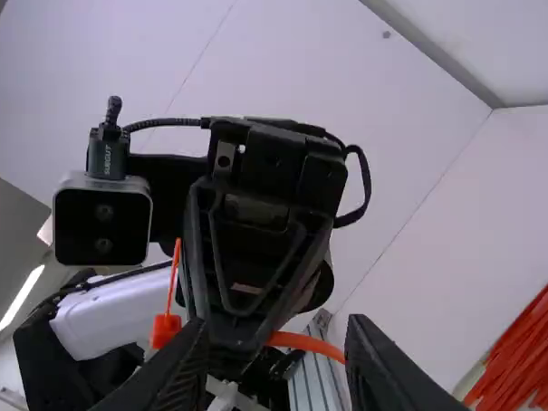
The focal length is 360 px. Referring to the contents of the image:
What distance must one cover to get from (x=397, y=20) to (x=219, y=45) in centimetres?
38.8

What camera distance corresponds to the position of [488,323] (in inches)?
19.09

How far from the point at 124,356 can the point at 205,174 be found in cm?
27.2

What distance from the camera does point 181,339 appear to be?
77mm

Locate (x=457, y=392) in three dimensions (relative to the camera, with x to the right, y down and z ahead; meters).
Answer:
(0.242, 0.246, 0.461)

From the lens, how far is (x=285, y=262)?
13.3cm

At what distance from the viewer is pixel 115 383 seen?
34.0 cm

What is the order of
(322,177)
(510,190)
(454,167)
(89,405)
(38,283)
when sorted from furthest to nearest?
(38,283) → (454,167) → (510,190) → (89,405) → (322,177)

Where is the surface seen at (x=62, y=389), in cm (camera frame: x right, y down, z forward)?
(-18.5, 16.0, 30.8)

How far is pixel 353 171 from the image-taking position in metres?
0.819

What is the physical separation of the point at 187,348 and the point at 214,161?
110 mm

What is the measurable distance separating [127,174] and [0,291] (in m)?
4.520

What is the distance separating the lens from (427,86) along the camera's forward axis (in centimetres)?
79.1

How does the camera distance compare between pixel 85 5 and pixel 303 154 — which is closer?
pixel 303 154

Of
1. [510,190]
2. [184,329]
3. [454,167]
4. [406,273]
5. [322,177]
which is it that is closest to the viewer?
[184,329]

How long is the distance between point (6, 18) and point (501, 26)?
37.58 inches

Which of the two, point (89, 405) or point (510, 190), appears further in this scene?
point (510, 190)

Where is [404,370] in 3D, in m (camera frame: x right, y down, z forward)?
(0.023, 0.030, 0.063)

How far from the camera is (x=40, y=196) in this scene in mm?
816

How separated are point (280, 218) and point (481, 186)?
0.660 metres

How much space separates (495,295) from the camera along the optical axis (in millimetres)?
503

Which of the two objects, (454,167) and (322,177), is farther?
(454,167)

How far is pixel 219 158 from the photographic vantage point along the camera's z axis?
6.75 inches
